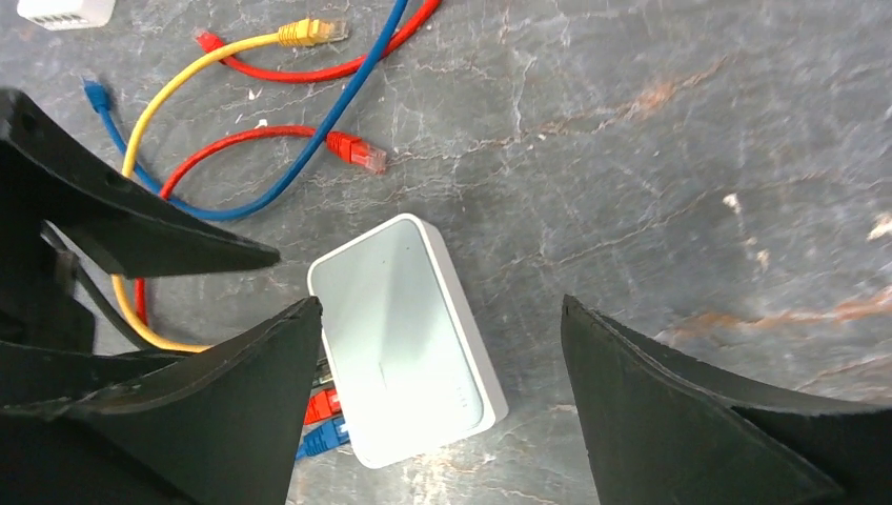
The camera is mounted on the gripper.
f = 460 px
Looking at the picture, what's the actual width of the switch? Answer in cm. 7.2 cm.
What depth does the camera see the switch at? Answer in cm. 20.4 cm.
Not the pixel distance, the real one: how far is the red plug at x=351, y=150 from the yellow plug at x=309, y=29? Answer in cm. 8.8 cm.
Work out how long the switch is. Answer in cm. 10.3 cm.
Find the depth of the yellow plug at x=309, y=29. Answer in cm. 27.4 cm.
